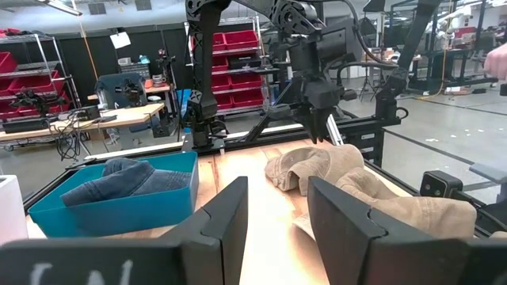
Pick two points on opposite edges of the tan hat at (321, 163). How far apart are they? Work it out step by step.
Real span ≈ 19.6 cm
Edge pixels: (273, 183), (357, 149)
Apparent span = √((357 - 273)² + (183 - 149)²) = 91 px
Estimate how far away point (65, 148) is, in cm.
214.4
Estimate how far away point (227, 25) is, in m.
4.945
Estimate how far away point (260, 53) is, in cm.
491.6
